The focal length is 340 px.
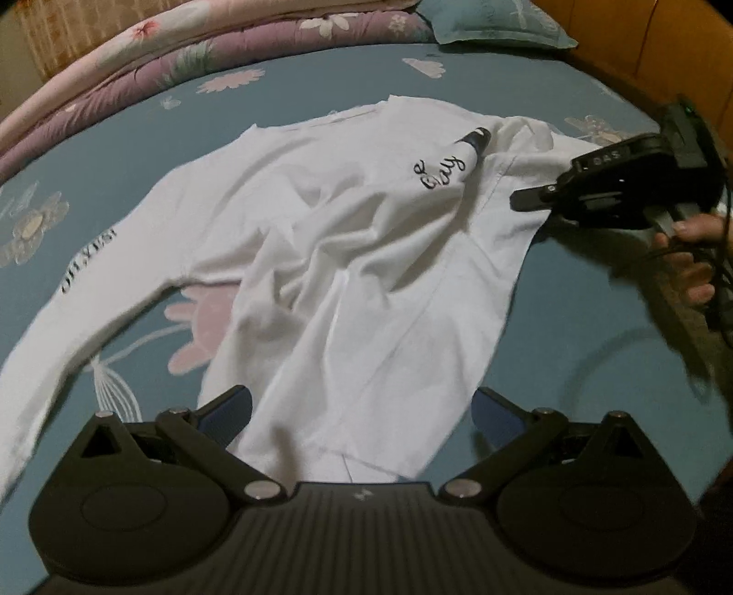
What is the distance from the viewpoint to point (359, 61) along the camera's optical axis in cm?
56.4

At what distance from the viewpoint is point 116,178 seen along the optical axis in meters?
0.367

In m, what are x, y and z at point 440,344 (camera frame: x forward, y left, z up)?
(0.208, -0.049, -0.023)

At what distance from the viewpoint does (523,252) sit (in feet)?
0.818

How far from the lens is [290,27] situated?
1.945 feet

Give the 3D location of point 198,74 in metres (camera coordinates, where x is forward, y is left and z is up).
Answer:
(0.604, 0.393, 0.561)

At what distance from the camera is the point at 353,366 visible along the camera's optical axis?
0.666 feet

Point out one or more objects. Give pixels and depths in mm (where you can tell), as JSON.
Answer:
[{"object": "teal floral bedsheet", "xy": [572, 357], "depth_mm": 200}, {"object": "white long-sleeve shirt", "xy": [347, 256], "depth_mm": 230}, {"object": "wooden headboard", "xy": [642, 50]}]

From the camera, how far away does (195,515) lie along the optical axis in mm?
46

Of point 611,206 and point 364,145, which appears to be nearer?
point 611,206

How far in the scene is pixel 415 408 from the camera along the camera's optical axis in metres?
0.185

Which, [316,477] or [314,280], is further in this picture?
[314,280]

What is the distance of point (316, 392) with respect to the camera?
0.194 m

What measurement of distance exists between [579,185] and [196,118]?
1.776 ft

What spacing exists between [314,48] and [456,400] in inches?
32.86

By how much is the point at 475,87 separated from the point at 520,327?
1.546ft

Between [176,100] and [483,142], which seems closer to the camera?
[483,142]

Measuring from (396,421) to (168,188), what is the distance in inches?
13.13
